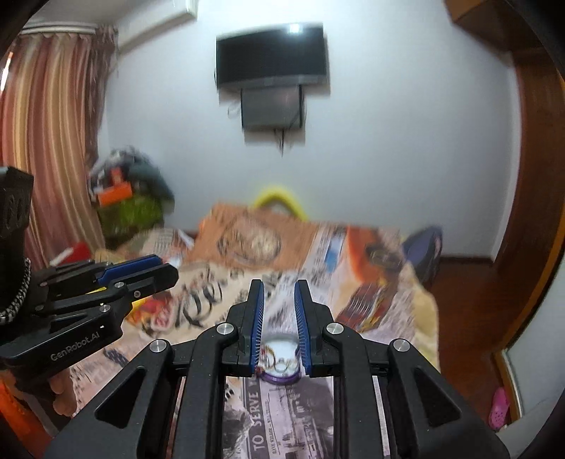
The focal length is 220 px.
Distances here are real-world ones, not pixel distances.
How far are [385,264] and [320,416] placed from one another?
0.539 m

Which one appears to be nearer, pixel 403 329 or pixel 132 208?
pixel 403 329

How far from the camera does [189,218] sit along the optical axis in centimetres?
177.4

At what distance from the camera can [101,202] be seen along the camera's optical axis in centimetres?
120.6

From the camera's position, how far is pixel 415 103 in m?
1.035

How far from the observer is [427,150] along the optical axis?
114.7 cm

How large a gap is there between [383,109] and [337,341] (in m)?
1.500

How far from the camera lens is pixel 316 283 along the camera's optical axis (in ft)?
1.902

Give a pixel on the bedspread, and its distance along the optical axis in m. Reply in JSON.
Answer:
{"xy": [318, 254], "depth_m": 0.763}

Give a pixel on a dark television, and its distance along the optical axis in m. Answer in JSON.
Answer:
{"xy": [271, 57], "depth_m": 1.049}

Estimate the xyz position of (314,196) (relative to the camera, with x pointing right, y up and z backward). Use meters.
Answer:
(0.266, 0.253, -1.484)

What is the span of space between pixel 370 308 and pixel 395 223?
3.948 feet

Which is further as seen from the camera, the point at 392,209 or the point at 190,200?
the point at 190,200

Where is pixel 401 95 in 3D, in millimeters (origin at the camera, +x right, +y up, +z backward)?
(824, 901, -1037)

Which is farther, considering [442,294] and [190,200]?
[190,200]

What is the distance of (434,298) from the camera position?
114.8 cm

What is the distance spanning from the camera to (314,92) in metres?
1.173

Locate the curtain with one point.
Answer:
(46, 141)

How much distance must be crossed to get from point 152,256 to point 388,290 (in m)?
0.562

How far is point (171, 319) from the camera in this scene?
42.8 centimetres
